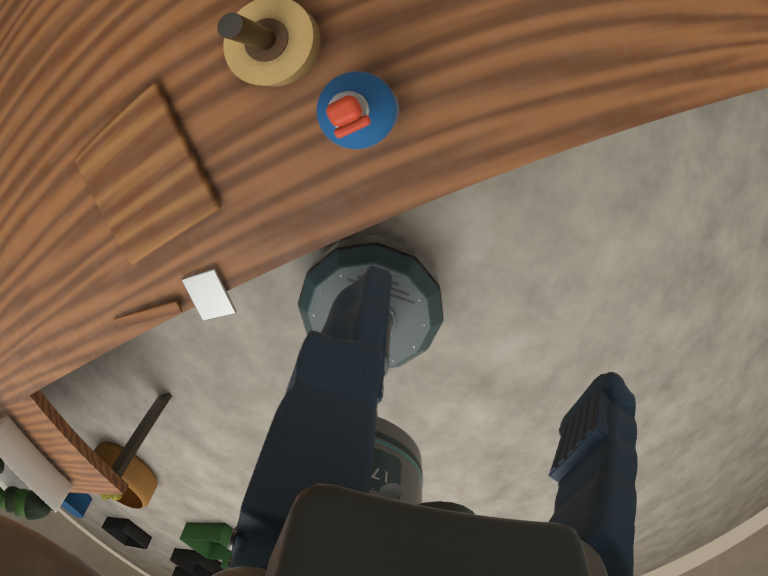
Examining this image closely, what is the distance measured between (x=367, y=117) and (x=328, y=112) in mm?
35

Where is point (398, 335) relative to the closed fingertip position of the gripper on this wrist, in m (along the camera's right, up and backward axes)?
(0.053, -0.163, -1.197)

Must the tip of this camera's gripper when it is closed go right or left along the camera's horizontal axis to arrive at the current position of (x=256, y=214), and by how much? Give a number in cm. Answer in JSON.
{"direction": "left", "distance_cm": 21.3}

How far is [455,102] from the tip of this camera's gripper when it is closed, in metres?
0.467

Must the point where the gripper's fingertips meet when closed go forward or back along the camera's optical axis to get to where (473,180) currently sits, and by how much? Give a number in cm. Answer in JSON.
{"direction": "forward", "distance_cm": 41.0}

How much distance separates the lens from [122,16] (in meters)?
0.435

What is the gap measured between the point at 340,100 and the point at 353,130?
30 mm

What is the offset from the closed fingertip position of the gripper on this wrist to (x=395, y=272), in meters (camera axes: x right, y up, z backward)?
(0.039, 0.058, -1.086)

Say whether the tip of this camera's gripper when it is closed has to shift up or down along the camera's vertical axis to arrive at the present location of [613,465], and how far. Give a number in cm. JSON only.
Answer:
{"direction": "down", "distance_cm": 4.5}

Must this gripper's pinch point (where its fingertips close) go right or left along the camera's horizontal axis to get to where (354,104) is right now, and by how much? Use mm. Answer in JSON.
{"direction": "left", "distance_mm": 24}

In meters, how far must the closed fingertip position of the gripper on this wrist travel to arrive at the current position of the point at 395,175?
0.453

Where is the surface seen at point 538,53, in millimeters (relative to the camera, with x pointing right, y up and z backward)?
(232, 352, -460)

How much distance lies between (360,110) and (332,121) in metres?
0.026

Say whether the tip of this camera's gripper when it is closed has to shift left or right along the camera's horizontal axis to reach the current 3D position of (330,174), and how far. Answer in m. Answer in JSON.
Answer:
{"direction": "left", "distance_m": 0.082}

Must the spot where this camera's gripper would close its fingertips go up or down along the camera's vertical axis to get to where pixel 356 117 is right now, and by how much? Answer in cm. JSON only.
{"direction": "up", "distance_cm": 15.6}

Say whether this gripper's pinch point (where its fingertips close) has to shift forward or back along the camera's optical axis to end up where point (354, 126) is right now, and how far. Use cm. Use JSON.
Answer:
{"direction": "forward", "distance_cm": 16.3}

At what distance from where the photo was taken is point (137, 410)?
1990mm

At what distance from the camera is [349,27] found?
462mm

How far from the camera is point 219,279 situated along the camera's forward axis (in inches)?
25.71

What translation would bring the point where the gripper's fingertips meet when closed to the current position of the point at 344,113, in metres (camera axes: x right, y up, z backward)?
(-0.033, 0.158, -0.151)
